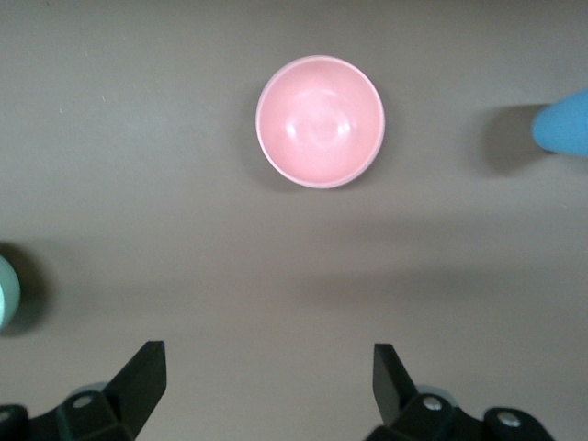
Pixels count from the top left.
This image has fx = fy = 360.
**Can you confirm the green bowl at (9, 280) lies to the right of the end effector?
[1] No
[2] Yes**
[1] No

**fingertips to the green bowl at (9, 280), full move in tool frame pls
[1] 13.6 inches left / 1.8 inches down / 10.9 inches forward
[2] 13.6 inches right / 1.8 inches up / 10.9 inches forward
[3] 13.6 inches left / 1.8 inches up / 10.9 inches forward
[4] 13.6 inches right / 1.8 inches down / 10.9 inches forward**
[1] 13.6 inches left / 1.8 inches down / 10.9 inches forward

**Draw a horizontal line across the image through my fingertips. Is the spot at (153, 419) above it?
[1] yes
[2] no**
[2] no

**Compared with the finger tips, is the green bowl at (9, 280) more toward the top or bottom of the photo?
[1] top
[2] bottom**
[1] top

